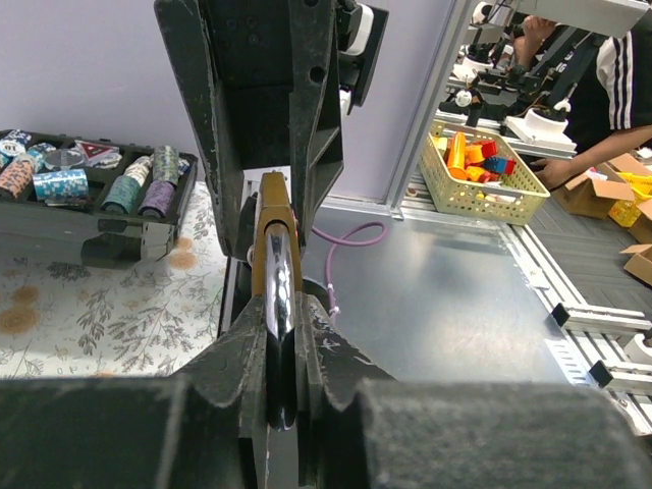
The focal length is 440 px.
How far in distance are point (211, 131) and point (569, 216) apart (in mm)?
3172

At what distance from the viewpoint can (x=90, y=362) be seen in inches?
18.29

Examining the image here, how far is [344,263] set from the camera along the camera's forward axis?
705 mm

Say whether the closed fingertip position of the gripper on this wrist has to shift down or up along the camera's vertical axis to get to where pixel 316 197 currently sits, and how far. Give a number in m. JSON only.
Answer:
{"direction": "up", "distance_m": 0.045}

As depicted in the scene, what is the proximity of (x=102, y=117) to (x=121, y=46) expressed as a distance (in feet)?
0.431

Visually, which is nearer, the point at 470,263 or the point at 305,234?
the point at 305,234

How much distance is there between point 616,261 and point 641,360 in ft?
7.352

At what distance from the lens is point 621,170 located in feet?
10.280

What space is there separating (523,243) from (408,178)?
0.260 m

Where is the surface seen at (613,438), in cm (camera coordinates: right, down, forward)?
(2.1, 1.4, 3.3)

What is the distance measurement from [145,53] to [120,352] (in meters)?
0.483

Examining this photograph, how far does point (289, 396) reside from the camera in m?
0.099

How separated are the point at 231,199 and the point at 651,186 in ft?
11.468

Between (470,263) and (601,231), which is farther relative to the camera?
(601,231)

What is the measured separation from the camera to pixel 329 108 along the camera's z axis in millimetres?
228

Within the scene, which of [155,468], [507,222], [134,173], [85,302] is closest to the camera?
[155,468]

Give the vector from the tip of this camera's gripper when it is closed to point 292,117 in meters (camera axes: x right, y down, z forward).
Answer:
(-0.002, -0.078, 0.051)

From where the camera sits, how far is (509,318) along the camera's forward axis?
2.246ft

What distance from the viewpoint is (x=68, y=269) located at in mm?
563

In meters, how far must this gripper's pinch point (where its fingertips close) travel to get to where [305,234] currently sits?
0.057

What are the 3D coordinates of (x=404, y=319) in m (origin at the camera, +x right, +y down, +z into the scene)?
(0.111, 0.107, 0.634)

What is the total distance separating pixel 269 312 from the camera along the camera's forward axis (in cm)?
11.6

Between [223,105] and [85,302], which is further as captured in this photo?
[85,302]

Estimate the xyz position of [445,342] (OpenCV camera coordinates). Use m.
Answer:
(0.164, 0.135, 0.614)

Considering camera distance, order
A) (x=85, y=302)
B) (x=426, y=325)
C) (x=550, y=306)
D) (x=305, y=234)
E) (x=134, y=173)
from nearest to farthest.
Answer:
(x=305, y=234), (x=85, y=302), (x=426, y=325), (x=134, y=173), (x=550, y=306)

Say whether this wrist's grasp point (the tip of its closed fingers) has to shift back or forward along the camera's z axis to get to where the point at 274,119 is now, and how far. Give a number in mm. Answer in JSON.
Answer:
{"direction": "forward", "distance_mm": 89}

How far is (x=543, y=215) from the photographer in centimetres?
285.1
